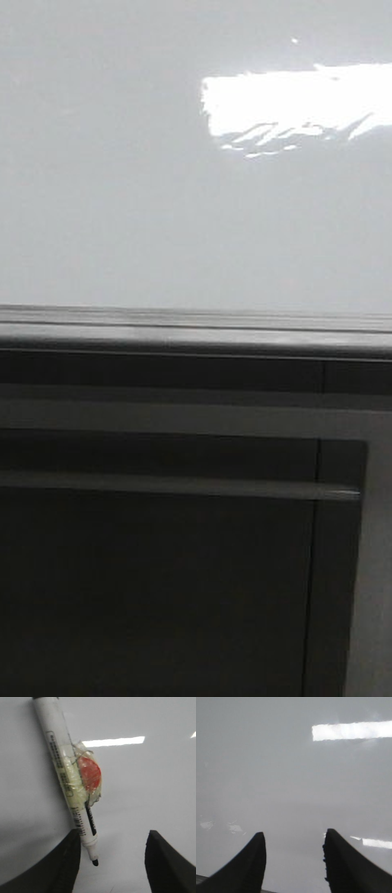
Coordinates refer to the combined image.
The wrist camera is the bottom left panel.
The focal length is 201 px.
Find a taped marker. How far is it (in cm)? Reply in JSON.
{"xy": [72, 784], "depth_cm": 13.8}
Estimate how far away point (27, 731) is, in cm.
14.5
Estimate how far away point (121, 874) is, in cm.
20.4
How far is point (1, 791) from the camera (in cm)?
15.2
